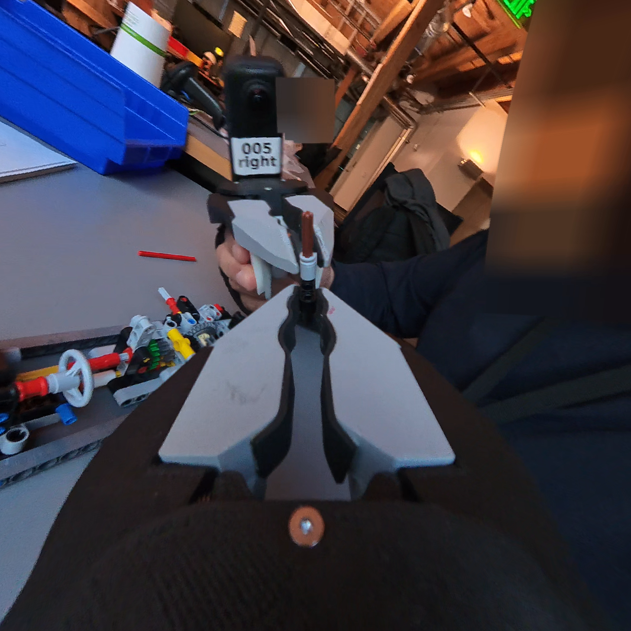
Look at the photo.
**the depth at the brown axle at pixel x=306, y=231 in inches? Round it.**
5

**How far from the black connector at pixel x=306, y=296 is the blue bin at pixel x=49, y=89 in inches? Round it.**
16

**Does the gap between the lens and the black connector at pixel x=306, y=296 exceed 10 inches? Write 1 for yes and 0 for no.**
0

**At what distance from the camera does the grey table at pixel x=68, y=231 appear in inches? Round it.**
10

**Camera-to-blue bin at pixel x=49, y=89 range in inches? Round it.**
13

**Could you tell me how far apart the grey table at pixel x=68, y=231 and the partly built brick vehicle at pixel x=80, y=370 really are in inches? Round it.**
8

